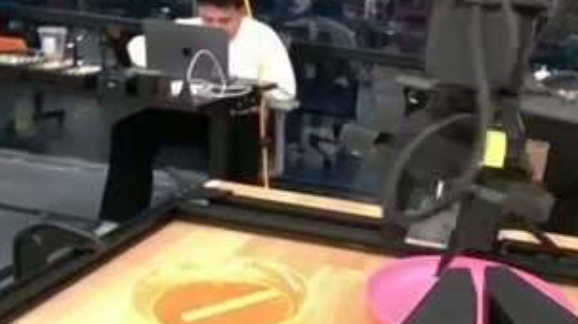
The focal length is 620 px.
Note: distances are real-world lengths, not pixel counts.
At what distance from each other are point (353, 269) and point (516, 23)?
34.0 centimetres

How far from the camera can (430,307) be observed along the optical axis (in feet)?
0.265

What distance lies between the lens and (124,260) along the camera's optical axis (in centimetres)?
66.1

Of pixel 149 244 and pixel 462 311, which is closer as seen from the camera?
pixel 462 311

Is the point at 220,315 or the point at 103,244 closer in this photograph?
the point at 220,315

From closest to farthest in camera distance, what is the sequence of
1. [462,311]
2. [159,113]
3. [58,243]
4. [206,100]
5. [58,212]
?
[462,311] → [58,243] → [206,100] → [159,113] → [58,212]

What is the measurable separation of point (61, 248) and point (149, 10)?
10.473 ft

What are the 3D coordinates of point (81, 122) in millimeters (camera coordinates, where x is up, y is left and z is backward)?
(213, 1119, -3726)

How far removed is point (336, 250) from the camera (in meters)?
0.712

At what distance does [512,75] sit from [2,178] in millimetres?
3413

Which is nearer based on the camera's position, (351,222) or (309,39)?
(351,222)

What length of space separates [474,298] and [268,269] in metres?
0.574

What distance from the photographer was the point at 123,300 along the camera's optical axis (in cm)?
58.1

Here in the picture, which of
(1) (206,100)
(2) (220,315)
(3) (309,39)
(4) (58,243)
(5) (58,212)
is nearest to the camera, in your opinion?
(2) (220,315)

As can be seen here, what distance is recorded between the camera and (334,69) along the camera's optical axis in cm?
348.9

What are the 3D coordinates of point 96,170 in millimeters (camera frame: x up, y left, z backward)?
(-51, 1020, -3643)

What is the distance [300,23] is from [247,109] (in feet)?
4.677

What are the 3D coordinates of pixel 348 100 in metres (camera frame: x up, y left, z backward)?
(0.349, -0.343, -3.502)

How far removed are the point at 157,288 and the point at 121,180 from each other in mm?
1682

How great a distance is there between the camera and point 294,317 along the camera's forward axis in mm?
559

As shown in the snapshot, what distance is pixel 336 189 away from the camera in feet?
11.597

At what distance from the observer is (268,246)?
717 millimetres

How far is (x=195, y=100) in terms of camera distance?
81.54 inches
